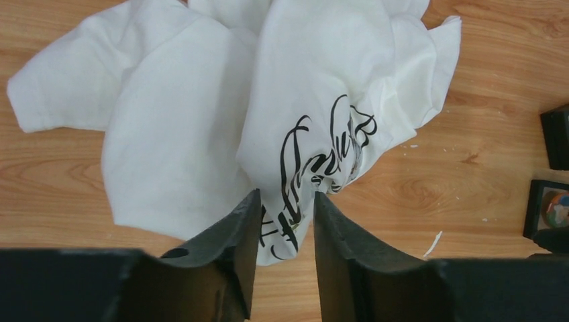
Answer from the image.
1. How far is the cloth near (x=245, y=131) in front of your fingers, counting only the gripper's forward direction in cm?
2.6 cm.
2. Does the cloth near (x=245, y=131) sit on the left-hand side of the gripper in this picture?
Yes.
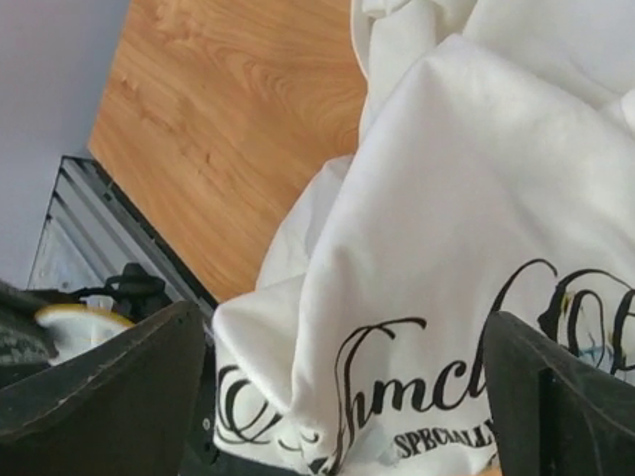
3. How far is the garment near (x=625, y=187) in front of your fingers, counting only the gripper's forward direction in cm?
7.9 cm.
4. Does the garment near (x=625, y=187) sit on the left-hand side of the gripper in this picture?
No.
